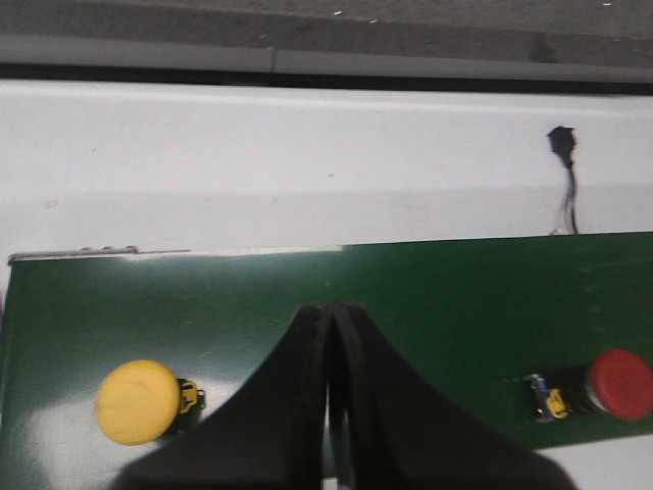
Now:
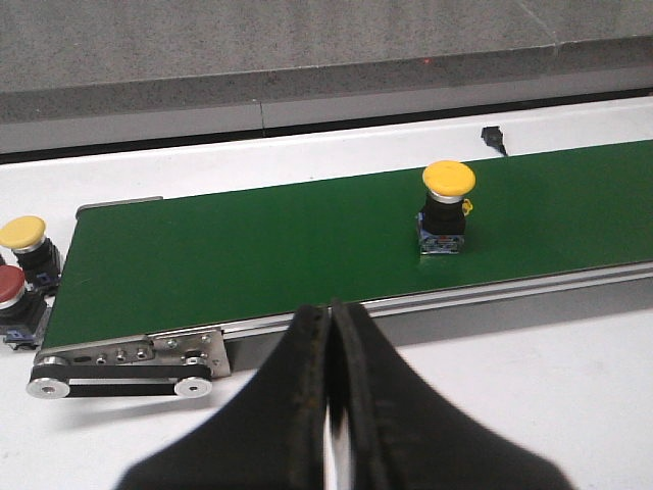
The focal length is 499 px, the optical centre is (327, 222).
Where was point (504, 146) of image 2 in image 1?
[574, 160]
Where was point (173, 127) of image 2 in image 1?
[144, 59]
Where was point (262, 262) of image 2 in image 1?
hidden
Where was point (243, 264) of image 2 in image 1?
hidden
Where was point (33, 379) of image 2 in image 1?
out of view
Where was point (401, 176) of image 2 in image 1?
[468, 246]
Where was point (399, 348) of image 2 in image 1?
hidden
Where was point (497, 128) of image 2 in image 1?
[570, 131]
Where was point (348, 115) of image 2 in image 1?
[390, 75]
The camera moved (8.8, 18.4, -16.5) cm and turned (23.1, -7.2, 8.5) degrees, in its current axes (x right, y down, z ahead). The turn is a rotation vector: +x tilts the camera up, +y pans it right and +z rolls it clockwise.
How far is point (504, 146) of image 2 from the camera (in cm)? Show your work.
Match in image 1: (574, 160)
Lens distortion: small
With the camera's turn undone = (574, 160) rotated by (-23.1, 7.2, -8.5) degrees = (666, 322)
Disparity in y = 322 - 146 = 176 px
Pixels from centre = 322 - 222 = 100 px
Depth = (focal length * move down - pixels from centre * move ahead) / disparity = (499 * 18.4 - 100 * (-16.5)) / 176 = (9181.6 - (-1650)) / 176 = 10831.6 / 176 = 61.5 cm
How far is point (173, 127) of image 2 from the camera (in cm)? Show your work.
Match in image 1: (144, 59)
Lens distortion: small
With the camera's turn undone = (144, 59) rotated by (-23.1, 7.2, -8.5) degrees = (212, 289)
Disparity in y = 289 - 127 = 162 px
Pixels from centre = 289 - 222 = 67 px
Depth = (focal length * move down - pixels from centre * move ahead) / disparity = (499 * 18.4 - 67 * (-16.5)) / 162 = (9181.6 - (-1105.5)) / 162 = 10287.1 / 162 = 63.5 cm
